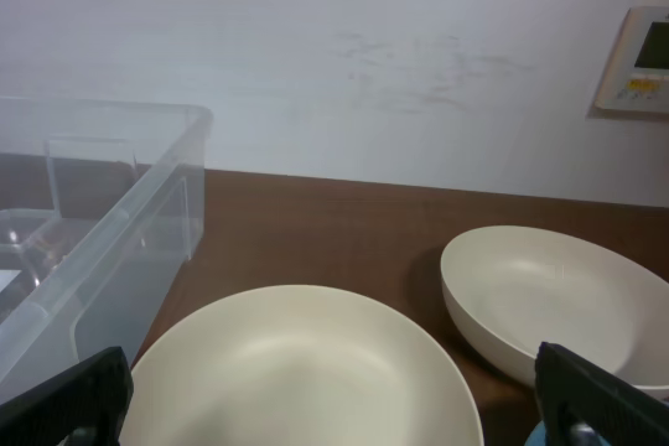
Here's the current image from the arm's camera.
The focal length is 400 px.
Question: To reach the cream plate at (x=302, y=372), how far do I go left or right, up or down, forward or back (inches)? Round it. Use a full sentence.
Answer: Reaching the cream plate at (x=302, y=372) means the fingers travel 1 inch to the left, 6 inches down and 6 inches forward.

